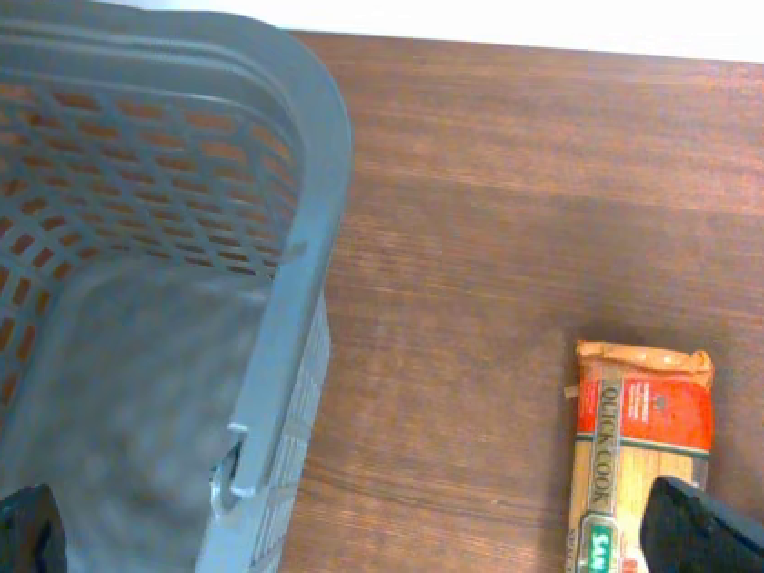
The left/right displacement of the basket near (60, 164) relative to the tool tip is 17.9 cm left.
The scene depth at the basket is 35.6 cm.
